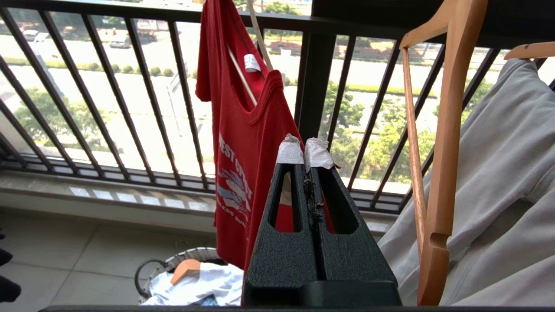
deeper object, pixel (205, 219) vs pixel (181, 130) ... pixel (205, 219)
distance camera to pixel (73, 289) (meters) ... 1.4
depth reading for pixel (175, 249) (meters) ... 1.5
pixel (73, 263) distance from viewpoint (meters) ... 1.5
